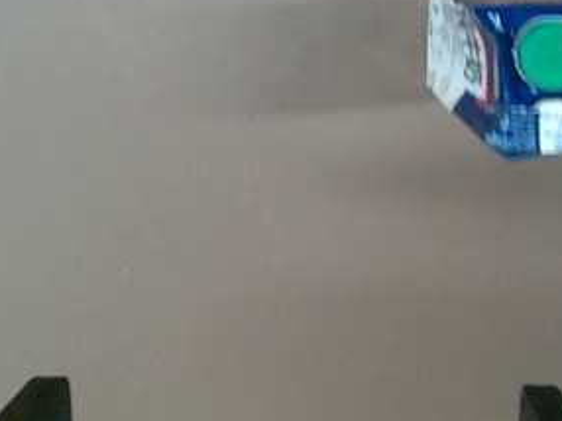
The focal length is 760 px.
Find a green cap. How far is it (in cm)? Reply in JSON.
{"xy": [559, 61], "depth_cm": 34.6}
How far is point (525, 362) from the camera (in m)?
0.605
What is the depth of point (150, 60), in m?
0.543
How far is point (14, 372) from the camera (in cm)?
60.1
